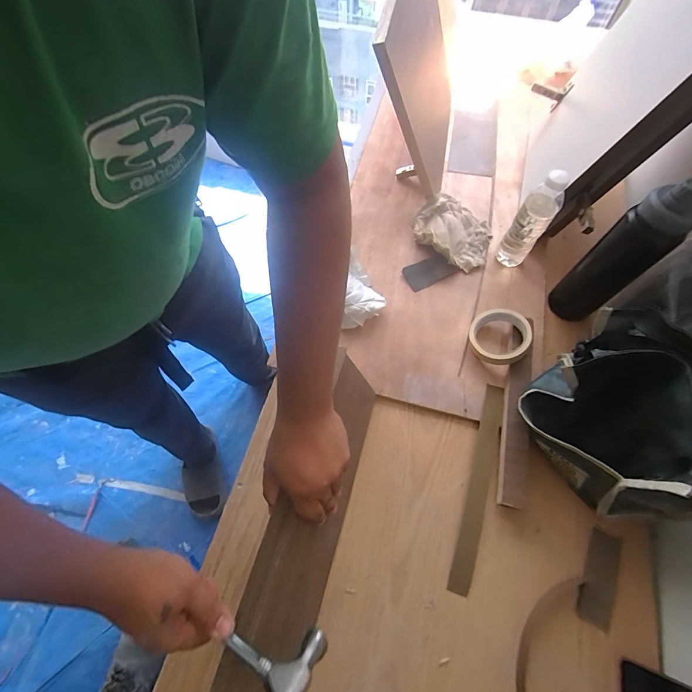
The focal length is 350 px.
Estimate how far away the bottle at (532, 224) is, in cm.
61.5
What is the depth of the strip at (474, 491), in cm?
52.3
